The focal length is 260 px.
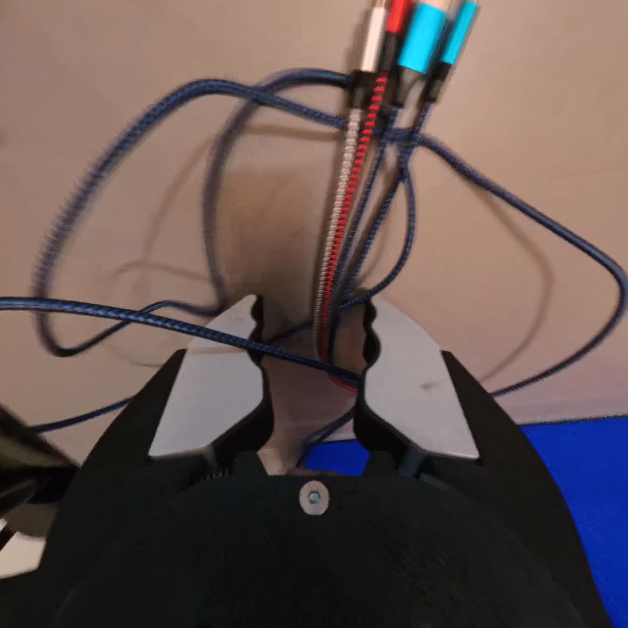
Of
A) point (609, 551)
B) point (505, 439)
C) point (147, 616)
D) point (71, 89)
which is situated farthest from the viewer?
point (609, 551)

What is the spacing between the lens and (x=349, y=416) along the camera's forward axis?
19.6 centimetres

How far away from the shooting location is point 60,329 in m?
0.168

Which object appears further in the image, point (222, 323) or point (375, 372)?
point (222, 323)

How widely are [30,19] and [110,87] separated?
29 mm

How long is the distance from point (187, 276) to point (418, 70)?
132 millimetres

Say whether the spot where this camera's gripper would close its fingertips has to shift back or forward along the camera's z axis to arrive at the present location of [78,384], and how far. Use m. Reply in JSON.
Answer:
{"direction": "forward", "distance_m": 0.049}

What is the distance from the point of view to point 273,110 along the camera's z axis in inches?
4.11

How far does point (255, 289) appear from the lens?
147mm

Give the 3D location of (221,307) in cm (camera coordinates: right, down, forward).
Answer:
(-5.4, -0.4, 15.4)

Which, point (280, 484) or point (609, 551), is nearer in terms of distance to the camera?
point (280, 484)

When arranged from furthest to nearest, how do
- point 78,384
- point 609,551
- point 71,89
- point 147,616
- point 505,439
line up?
1. point 78,384
2. point 609,551
3. point 71,89
4. point 505,439
5. point 147,616

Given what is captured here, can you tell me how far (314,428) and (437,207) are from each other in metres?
0.174

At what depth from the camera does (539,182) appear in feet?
0.368

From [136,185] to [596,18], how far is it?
182mm

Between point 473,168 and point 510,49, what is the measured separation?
0.036 metres

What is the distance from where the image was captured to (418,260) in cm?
13.3

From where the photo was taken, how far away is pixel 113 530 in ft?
0.159

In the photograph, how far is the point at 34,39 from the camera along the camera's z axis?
9.7 cm

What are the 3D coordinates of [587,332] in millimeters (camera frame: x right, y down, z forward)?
(155, 10, 149)

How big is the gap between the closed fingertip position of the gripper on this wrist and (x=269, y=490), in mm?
103

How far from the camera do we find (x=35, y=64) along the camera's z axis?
10.1 cm

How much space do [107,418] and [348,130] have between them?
0.861ft

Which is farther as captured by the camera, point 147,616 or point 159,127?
point 159,127

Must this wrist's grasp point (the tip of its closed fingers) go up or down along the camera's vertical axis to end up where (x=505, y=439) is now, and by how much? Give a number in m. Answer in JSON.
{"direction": "down", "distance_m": 0.038}

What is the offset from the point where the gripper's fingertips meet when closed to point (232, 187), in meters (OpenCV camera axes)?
(-0.037, -0.050, -0.025)

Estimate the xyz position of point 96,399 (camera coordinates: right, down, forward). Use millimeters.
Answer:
(-165, 65, 201)
